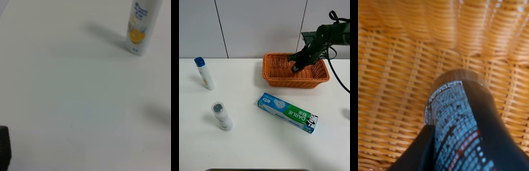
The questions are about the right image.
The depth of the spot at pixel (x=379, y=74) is 21 centimeters.
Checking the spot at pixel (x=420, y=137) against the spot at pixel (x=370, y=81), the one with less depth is the spot at pixel (x=420, y=137).
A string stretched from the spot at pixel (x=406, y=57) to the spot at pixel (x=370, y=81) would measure 4 centimeters.
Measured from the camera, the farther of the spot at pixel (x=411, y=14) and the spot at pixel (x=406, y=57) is the spot at pixel (x=406, y=57).
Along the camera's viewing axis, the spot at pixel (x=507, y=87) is 20 centimeters out.
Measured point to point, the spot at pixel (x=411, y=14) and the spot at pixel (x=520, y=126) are 13 centimeters apart.
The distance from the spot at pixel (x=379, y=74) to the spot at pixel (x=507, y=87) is 12 centimeters.
